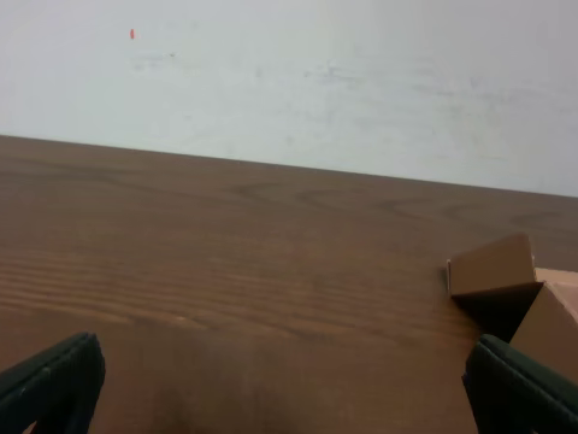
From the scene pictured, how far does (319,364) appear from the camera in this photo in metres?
0.303

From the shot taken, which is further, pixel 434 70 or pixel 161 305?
pixel 434 70

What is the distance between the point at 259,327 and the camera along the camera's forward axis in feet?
1.075

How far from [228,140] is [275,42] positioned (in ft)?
0.507

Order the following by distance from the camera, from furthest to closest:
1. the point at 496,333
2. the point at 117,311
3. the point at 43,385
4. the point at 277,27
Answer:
the point at 277,27, the point at 496,333, the point at 117,311, the point at 43,385

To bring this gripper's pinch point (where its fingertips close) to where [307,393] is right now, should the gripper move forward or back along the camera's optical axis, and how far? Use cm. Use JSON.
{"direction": "forward", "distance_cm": 18.5}

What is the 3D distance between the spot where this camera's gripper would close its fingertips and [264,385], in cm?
20.6

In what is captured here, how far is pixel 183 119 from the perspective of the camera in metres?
0.575

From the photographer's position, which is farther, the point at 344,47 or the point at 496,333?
the point at 344,47

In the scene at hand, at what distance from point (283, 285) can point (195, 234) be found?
4.73 inches

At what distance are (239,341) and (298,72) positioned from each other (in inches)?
14.90

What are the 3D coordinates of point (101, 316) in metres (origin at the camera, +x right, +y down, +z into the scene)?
(-0.153, 0.081, 0.314)

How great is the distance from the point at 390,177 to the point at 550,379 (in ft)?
1.876

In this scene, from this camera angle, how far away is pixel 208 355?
0.297m

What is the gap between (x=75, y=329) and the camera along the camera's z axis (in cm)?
29.9

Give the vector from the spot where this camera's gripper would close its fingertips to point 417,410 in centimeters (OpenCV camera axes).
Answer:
(9.4, 10.4, 18.4)

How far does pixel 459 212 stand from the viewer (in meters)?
0.559

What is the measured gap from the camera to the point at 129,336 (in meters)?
0.300

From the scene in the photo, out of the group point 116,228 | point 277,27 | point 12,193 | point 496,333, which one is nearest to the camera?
point 496,333

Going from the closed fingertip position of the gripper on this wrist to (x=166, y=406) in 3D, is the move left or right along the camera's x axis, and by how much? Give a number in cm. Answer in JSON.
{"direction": "left", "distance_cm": 7.8}

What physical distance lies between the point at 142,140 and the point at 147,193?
14.0 centimetres

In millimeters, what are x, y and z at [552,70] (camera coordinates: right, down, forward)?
(358, -199, 535)

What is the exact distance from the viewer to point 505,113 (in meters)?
0.565

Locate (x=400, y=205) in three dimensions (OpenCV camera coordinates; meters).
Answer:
(0.156, -0.016, 0.554)

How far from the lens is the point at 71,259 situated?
368mm

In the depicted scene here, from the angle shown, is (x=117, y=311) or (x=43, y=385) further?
(x=117, y=311)

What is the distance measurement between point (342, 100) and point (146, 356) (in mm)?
422
